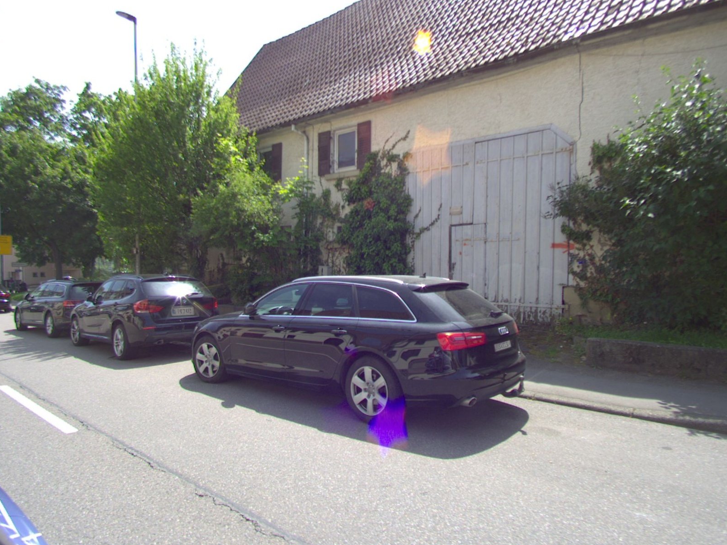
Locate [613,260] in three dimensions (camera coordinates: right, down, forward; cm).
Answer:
(438, -20, 807)

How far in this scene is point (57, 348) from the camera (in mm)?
10144

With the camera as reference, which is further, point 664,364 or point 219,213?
point 219,213

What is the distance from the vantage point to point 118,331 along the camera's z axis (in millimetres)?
8177

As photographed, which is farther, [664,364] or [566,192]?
[566,192]

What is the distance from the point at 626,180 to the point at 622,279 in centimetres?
201

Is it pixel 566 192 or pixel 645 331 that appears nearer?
pixel 645 331

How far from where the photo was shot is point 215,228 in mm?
10880

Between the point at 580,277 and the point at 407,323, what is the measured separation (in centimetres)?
531

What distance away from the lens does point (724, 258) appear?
6.15m

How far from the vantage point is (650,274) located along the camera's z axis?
6.38 m

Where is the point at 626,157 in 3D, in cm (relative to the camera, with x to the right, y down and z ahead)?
(391, -166, 683)

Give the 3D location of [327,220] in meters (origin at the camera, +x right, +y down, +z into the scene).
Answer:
(-1.00, -1.38, 12.32)

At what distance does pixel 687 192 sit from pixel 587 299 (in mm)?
2648

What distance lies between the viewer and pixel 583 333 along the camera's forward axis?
7896 millimetres

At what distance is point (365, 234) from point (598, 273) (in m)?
5.10

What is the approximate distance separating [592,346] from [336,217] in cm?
713

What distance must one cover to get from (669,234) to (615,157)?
232cm

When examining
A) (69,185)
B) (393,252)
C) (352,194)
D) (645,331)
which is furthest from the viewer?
(69,185)

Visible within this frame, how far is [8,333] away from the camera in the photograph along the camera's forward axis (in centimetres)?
1345

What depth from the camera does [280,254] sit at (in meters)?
11.2

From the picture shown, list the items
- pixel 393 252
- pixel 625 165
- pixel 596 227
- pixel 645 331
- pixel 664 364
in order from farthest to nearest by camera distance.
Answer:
pixel 393 252 → pixel 596 227 → pixel 645 331 → pixel 625 165 → pixel 664 364

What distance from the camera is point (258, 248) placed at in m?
10.6
